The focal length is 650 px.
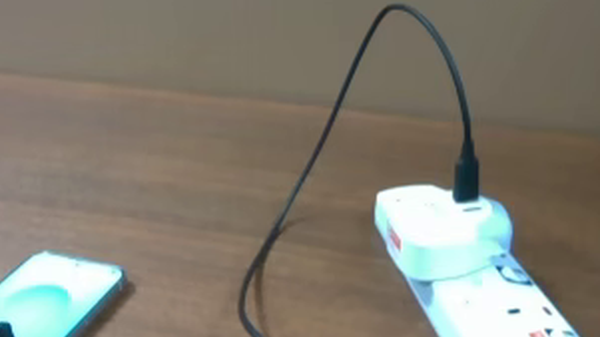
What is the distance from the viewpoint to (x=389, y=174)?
526mm

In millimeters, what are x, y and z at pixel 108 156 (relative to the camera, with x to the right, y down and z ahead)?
(-161, -11, 555)

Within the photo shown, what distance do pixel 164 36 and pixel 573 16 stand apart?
396mm

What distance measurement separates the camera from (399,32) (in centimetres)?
59.9

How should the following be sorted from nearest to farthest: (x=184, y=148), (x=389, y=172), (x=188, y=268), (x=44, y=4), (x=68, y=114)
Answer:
(x=188, y=268) → (x=389, y=172) → (x=184, y=148) → (x=68, y=114) → (x=44, y=4)

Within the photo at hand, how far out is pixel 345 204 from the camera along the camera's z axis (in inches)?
19.25

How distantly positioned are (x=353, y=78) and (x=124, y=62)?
0.25 metres

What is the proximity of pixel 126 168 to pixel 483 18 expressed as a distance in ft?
1.11

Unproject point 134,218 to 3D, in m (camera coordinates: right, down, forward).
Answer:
(-0.117, 0.035, 0.472)

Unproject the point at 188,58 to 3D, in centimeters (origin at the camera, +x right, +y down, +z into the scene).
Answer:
(-11.5, -11.4, 67.0)

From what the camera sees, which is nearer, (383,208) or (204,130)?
(383,208)

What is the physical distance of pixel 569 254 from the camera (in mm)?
432

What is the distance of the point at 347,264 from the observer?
1.393 feet

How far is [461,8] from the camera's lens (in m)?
0.57

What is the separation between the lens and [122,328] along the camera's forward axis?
37.5 cm

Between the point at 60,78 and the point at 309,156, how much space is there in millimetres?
327

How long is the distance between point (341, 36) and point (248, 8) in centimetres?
9.6

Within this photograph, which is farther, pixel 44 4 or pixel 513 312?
pixel 44 4

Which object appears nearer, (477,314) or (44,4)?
(477,314)

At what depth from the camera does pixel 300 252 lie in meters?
0.44

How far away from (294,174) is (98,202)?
0.15m

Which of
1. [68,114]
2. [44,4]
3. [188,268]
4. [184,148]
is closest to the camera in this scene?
[188,268]

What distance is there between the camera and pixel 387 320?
1.236 ft
